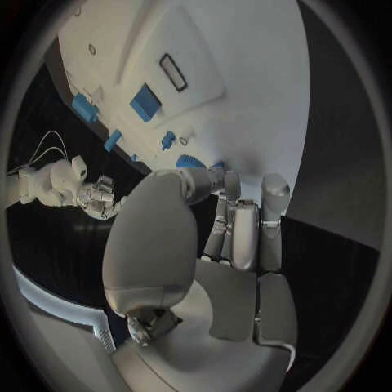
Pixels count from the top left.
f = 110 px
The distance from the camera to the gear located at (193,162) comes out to 150 mm.
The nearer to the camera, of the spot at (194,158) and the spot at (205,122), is the spot at (205,122).
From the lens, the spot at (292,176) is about 88 mm away.
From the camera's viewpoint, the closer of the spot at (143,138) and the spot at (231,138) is the spot at (231,138).
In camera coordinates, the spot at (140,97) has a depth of 72 mm.
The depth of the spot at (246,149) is 97 mm.
